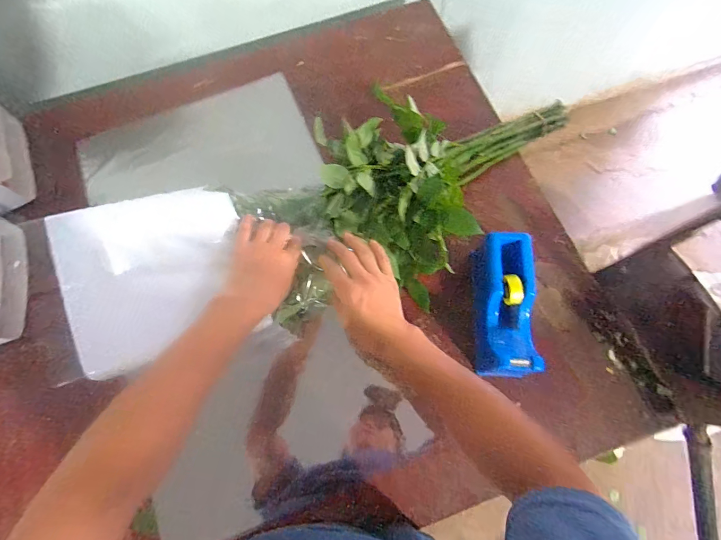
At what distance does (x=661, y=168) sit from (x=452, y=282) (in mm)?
1533

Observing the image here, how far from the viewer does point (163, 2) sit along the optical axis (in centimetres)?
76.6

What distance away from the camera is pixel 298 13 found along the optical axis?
0.898m

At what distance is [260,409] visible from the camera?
71.0cm

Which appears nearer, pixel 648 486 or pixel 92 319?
pixel 92 319

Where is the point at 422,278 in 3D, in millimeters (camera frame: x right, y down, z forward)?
(98, 13, 581)

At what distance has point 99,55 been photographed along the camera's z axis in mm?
774

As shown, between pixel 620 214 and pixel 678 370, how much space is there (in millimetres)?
1254

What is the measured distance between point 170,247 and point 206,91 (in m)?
0.432

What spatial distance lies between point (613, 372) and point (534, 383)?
111mm

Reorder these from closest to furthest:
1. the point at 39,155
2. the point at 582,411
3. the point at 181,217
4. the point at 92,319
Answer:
the point at 92,319
the point at 181,217
the point at 582,411
the point at 39,155

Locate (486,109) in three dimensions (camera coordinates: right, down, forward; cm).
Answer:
(25.8, -32.9, 75.2)

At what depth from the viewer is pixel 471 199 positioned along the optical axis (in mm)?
641

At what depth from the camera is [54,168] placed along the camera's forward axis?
719 mm

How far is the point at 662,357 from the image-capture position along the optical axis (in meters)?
0.540

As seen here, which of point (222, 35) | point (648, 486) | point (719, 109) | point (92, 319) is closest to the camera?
point (92, 319)

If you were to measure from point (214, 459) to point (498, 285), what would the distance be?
0.571m

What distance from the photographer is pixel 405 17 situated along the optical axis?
788mm

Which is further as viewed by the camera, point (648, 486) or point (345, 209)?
point (648, 486)

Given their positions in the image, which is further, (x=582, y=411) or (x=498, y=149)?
(x=498, y=149)

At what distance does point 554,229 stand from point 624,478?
1149 millimetres

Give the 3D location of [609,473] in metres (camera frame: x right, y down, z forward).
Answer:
(0.893, 0.731, 1.313)

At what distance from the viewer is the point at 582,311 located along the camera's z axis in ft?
1.885
